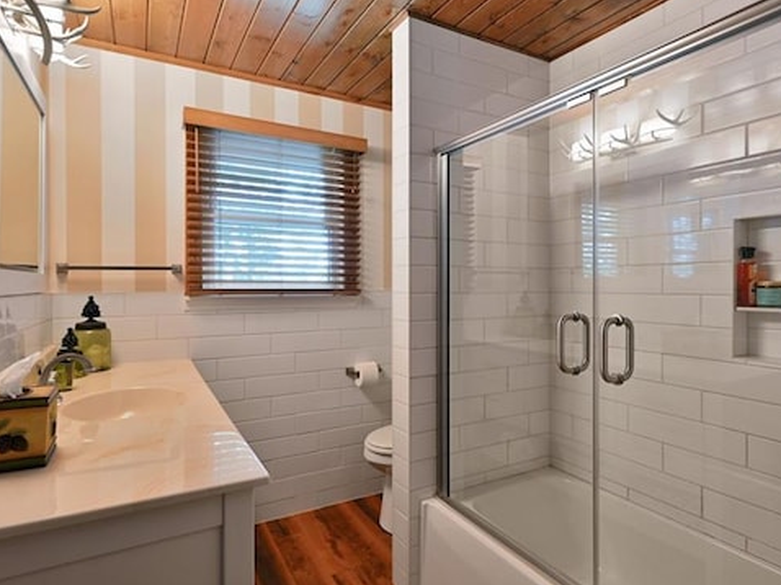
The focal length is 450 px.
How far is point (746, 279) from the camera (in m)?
1.576
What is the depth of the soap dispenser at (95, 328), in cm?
182.1
